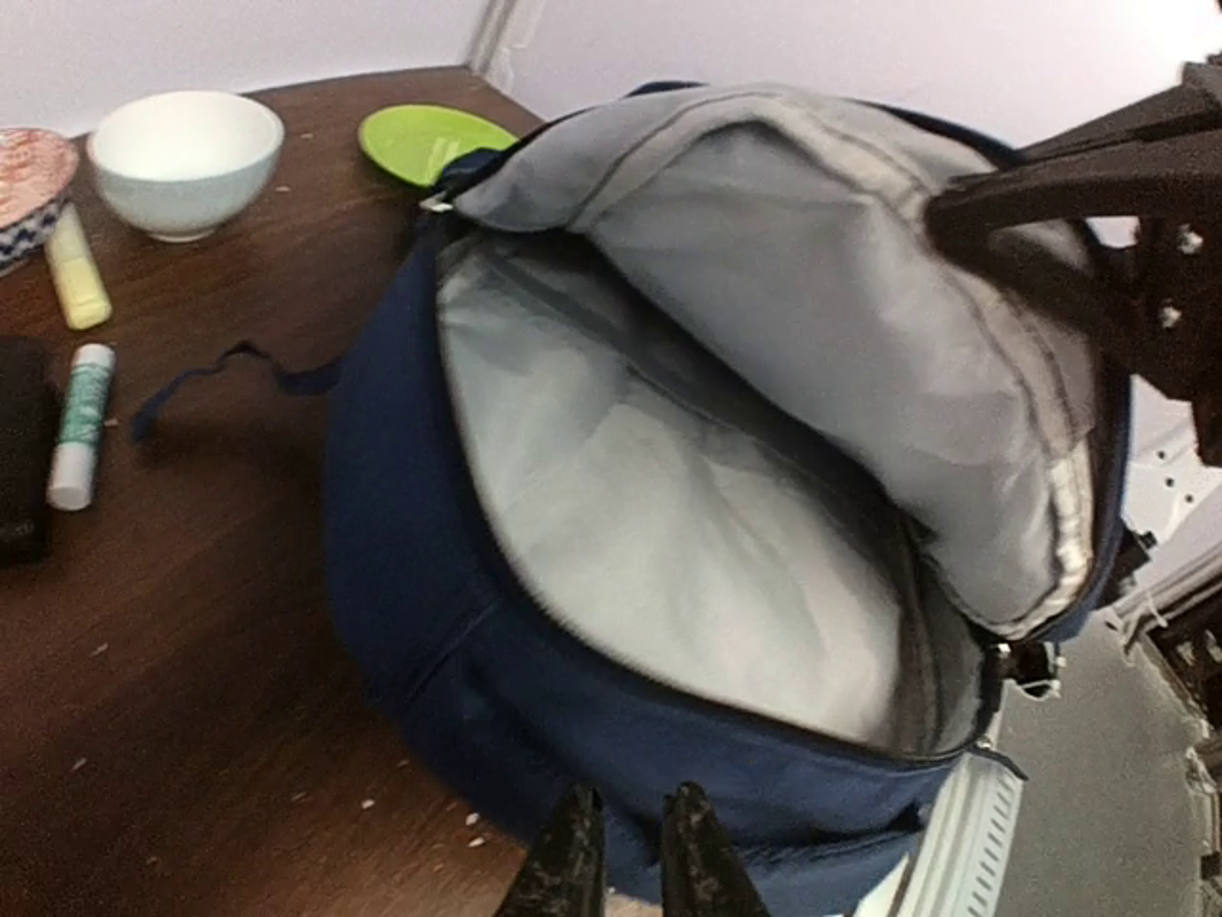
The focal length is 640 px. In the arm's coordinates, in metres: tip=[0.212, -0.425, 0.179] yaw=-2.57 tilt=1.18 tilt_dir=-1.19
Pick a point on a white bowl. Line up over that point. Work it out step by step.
White bowl: pixel (184, 161)
Spot straight below the gripper: (445, 875)
Error right in the picture: about -0.261 m
Error up in the picture: about 0.331 m
Picture right, in the arm's axes = (cos(yaw), sin(yaw)) = (cos(-2.57), sin(-2.57)) = (-0.841, -0.541)
Picture up, in the arm's axes = (-sin(yaw), cos(yaw)) = (0.541, -0.841)
Move = error right * picture right + error up * picture up = -0.261 * (-0.841, -0.541) + 0.331 * (0.541, -0.841) = (0.399, -0.137) m
New position = tip + move = (0.212, -0.425) + (0.399, -0.137) = (0.611, -0.562) m
Length of the move = sqrt(0.399^2 + (-0.137)^2) = 0.422 m
Lined up before moving (within 0.02 m)? 0.422 >= 0.02, so no
